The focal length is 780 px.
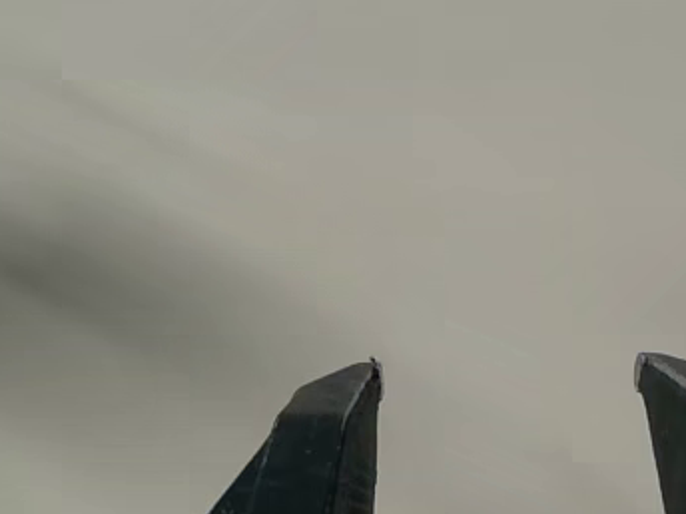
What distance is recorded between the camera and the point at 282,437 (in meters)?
0.07

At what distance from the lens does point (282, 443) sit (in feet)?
0.24

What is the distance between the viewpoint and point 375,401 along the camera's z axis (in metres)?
0.10

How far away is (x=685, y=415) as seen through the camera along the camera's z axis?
0.263ft

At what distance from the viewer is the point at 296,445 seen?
7.4 centimetres
